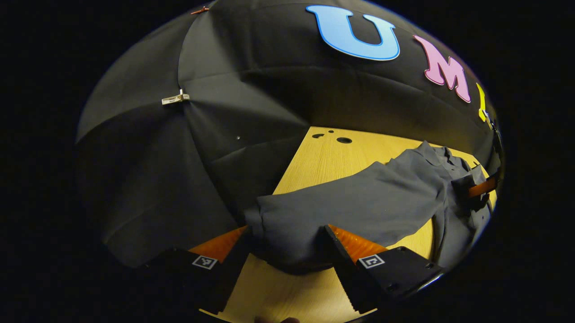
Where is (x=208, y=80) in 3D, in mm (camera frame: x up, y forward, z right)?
(324, 348, -262)

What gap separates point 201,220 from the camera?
42.9 cm

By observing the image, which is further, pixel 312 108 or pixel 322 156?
pixel 312 108

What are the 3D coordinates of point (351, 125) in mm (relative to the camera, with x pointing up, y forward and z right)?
(180, 512, 257)

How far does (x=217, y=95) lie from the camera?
1.276 feet

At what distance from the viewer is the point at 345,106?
44.2cm

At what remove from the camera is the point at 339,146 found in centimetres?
41.4

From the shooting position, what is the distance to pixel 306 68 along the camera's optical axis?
0.359m

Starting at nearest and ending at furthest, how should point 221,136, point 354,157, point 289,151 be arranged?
point 354,157 → point 221,136 → point 289,151

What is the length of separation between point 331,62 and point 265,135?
0.385m

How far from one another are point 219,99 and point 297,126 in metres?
0.316

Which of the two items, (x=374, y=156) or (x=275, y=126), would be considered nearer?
(x=374, y=156)

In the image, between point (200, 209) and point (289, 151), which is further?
point (289, 151)

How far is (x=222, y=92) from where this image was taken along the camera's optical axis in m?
0.392

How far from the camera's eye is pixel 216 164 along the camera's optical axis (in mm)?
471

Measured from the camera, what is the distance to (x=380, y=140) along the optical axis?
0.461 meters

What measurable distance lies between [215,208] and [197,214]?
0.286 ft

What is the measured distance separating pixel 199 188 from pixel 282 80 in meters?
0.511

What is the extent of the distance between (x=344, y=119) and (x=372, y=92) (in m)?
0.168

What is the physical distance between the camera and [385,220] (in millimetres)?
162

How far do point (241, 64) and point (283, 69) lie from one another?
157mm

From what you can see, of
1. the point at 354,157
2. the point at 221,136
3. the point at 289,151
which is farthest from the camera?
the point at 289,151

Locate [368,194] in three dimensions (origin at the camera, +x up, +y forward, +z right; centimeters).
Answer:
(-5.4, 21.0, 13.6)
